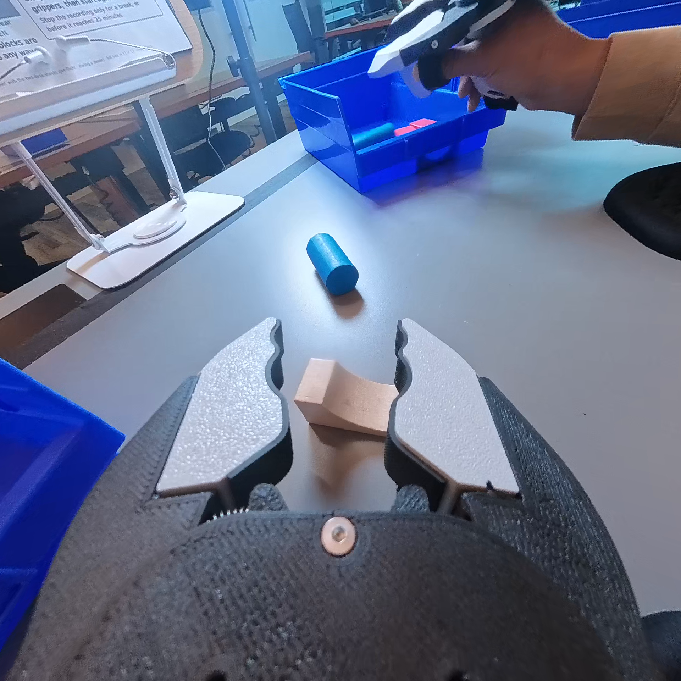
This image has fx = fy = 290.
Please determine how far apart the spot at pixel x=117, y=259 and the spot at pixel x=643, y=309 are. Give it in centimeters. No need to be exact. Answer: 53 cm
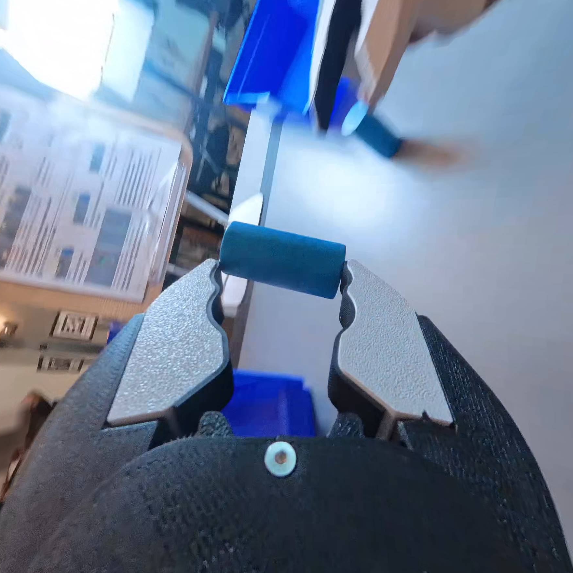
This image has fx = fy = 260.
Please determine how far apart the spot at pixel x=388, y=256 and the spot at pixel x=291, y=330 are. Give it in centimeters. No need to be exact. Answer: 16 cm
